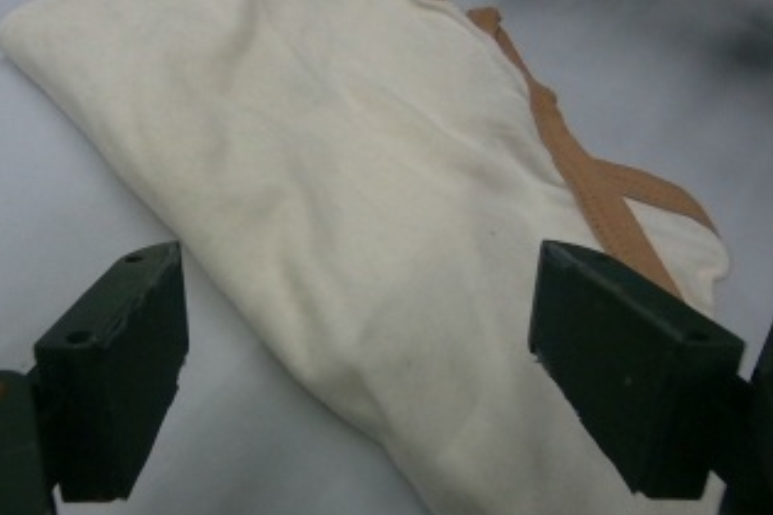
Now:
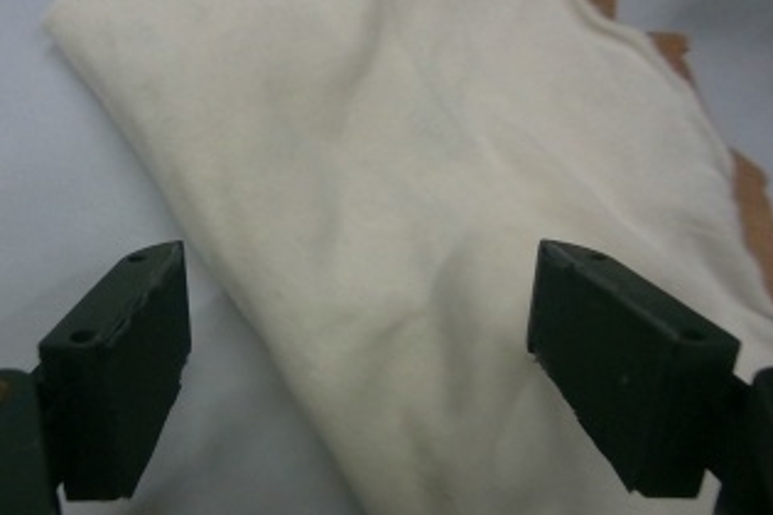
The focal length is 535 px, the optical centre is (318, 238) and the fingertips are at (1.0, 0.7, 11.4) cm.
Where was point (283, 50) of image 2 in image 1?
[179, 35]
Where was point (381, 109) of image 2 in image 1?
[261, 74]
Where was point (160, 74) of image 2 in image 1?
[87, 58]
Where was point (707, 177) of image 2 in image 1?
[509, 97]
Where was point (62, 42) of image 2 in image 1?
[11, 52]
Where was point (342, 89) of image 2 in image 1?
[227, 60]
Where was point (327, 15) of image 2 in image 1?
[212, 10]
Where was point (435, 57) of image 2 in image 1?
[303, 37]
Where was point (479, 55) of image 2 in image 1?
[337, 33]
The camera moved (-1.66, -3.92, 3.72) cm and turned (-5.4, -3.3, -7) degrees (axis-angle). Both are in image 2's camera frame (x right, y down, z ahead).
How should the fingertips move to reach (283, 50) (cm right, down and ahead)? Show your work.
Match in image 1: (179, 35)
Lens distortion: small
Without the rotation = (179, 35) rotated by (5.4, 3.3, 7) degrees = (236, -36)
Parallax in y = -36 - 50 = -86 px
Pixels from centre = -36 - 238 = -274 px
Depth = (focal length * move down - pixels from centre * move ahead) / parallax = (535 * (-3.92) - (-274) * 3.72) / (-86) = (-2097.2 - (-1019.28)) / (-86) = -1077.92 / (-86) = 12.5 cm
Right of the camera = (x - centre x) * depth / focal length = (283 - 318) * 12.5 / 535 = -0.8 cm
Down from the camera = (y - centre y) * depth / focal length = (50 - 238) * 12.5 / 535 = -4.4 cm
Offset = (right, down, depth) - fingertips = (-0.8, -4.4, 12.5) - (1.0, 0.7, 11.4) = (-1.8, -5.1, 1.1) cm
Between the fingers? no
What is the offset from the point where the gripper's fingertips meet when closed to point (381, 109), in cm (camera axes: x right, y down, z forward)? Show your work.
Match in image 1: (261, 74)
Lens distortion: small
Without the rotation = (261, 74) rotated by (5.4, 3.3, 7) degrees = (315, 14)
Parallax in y = 14 - 109 = -95 px
Pixels from centre = 14 - 238 = -224 px
Depth = (focal length * move down - pixels from centre * move ahead) / parallax = (535 * (-3.92) - (-224) * 3.72) / (-95) = (-2097.2 - (-833.28)) / (-95) = -1263.92 / (-95) = 13.3 cm
Right of the camera = (x - centre x) * depth / focal length = (381 - 318) * 13.3 / 535 = 1.6 cm
Down from the camera = (y - centre y) * depth / focal length = (109 - 238) * 13.3 / 535 = -3.2 cm
Offset = (right, down, depth) - fingertips = (1.6, -3.2, 13.3) - (1.0, 0.7, 11.4) = (0.6, -3.9, 1.9) cm
Between the fingers? no
